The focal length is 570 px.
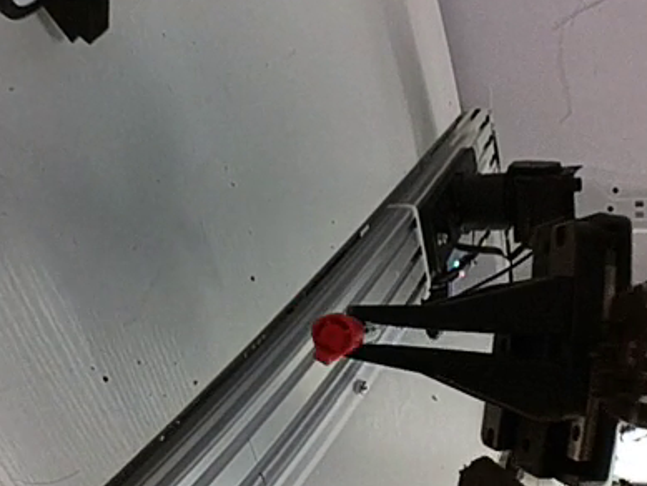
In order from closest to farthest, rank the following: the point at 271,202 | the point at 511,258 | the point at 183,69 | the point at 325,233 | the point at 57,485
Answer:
the point at 57,485, the point at 183,69, the point at 271,202, the point at 325,233, the point at 511,258

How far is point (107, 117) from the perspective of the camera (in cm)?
24.0

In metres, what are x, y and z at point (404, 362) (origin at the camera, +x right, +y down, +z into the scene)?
(0.029, 0.042, 0.196)

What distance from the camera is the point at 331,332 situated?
0.547 feet

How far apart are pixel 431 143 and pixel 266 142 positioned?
311 millimetres

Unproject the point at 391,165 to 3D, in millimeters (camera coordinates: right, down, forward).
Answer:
(64, -70, 518)

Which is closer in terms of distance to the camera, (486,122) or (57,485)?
(57,485)

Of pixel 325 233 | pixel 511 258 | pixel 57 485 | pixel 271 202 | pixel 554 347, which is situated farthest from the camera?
pixel 511 258

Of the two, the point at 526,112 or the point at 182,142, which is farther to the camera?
the point at 526,112

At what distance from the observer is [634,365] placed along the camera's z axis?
0.132 m

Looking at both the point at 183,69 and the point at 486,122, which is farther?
the point at 486,122

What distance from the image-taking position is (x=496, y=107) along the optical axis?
0.729 m

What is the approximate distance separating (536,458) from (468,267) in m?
0.432

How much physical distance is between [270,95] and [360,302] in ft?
0.569

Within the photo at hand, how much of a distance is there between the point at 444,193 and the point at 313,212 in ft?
0.786

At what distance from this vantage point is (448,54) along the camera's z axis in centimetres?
68.6

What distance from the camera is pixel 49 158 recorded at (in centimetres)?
21.5

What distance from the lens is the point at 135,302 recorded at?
10.18 inches

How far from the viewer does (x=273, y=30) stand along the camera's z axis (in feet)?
1.164

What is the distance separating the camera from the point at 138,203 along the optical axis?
260 millimetres

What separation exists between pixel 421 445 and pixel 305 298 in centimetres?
29.0

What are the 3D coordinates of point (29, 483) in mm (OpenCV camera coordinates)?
(-121, 106, 204)

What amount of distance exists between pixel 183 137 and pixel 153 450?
0.164 metres
